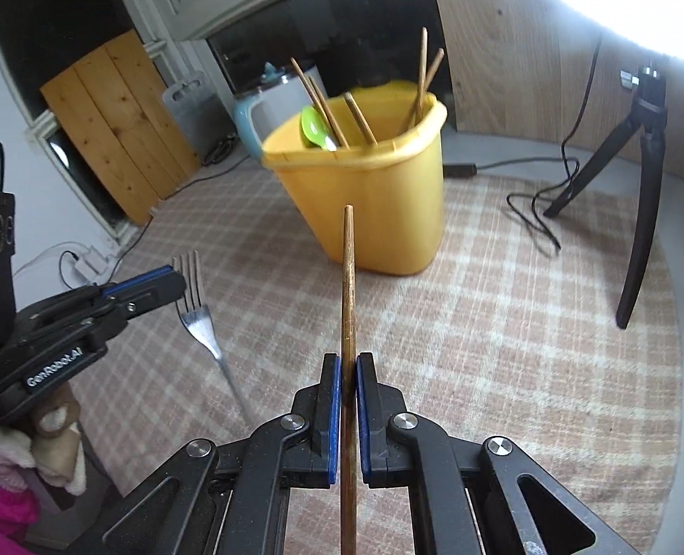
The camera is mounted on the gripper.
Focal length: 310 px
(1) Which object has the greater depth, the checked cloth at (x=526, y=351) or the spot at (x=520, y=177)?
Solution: spot at (x=520, y=177)
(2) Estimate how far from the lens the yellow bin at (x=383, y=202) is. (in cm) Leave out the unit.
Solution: 21.2
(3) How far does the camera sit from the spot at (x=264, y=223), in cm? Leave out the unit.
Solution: 41.5
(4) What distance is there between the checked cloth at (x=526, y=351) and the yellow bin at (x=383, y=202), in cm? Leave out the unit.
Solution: 16.0
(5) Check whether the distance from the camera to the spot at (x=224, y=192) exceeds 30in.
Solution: no
